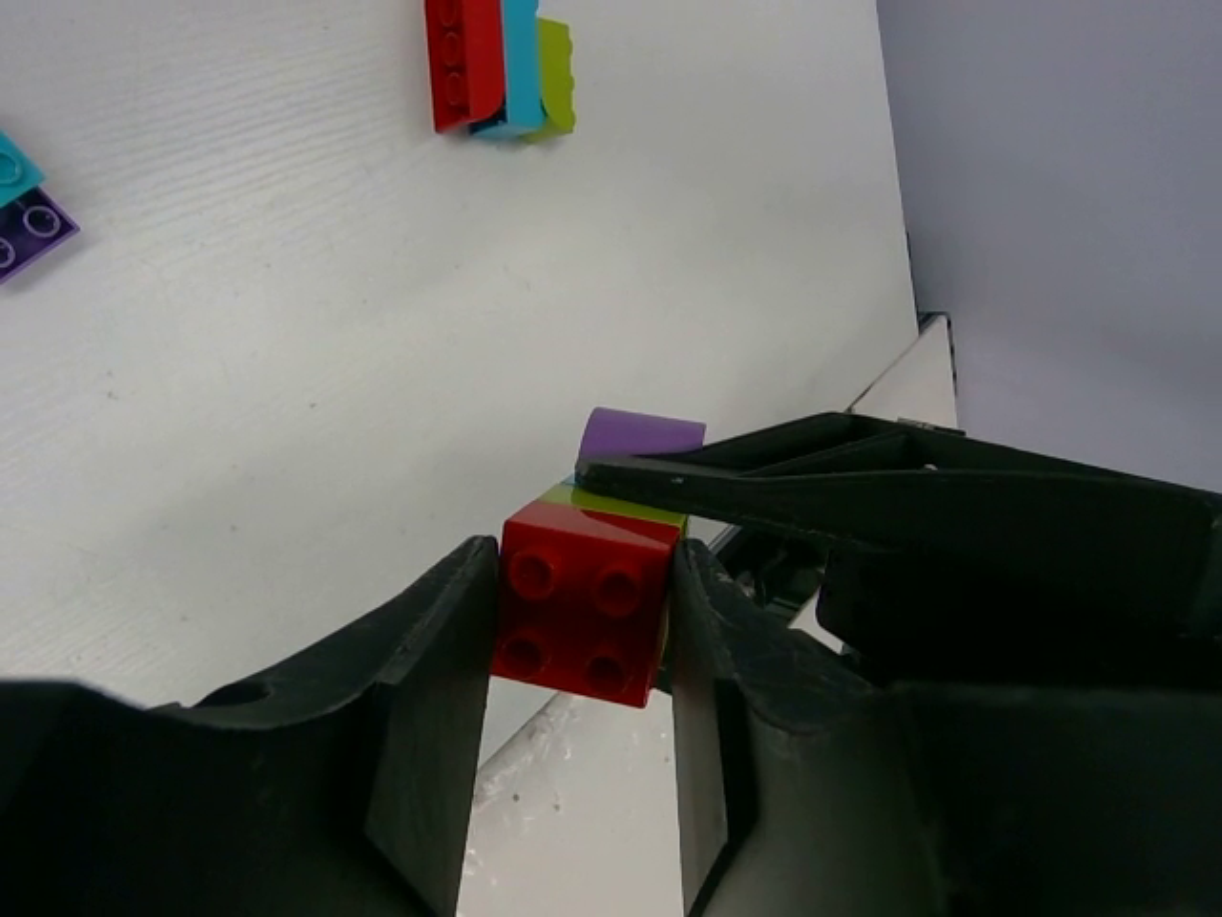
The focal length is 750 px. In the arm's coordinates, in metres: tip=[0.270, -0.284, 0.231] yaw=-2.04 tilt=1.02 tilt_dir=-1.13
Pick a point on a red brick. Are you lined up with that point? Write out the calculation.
Red brick: at (583, 616)
Where the gripper would land if lowered straight down: (575, 555)
Gap right in the image ≈ -0.006 m
Gap up in the image ≈ -0.008 m
Image right, in the arm's axes = (cos(yaw), sin(yaw)) = (cos(-2.04), sin(-2.04)) = (-0.452, -0.892)
Image up, in the arm's axes = (-sin(yaw), cos(yaw)) = (0.892, -0.452)
Move = gap right * image right + gap up * image up = -0.006 * (-0.452, -0.892) + (-0.008) * (0.892, -0.452) = (-0.004, 0.009) m
Target = tip + move = (0.270, -0.284) + (-0.004, 0.009) = (0.266, -0.275) m
Length of the move = sqrt((-0.004)^2 + 0.009^2) = 0.010 m
Lined up (within 0.02 m)? 0.010 < 0.02, so yes
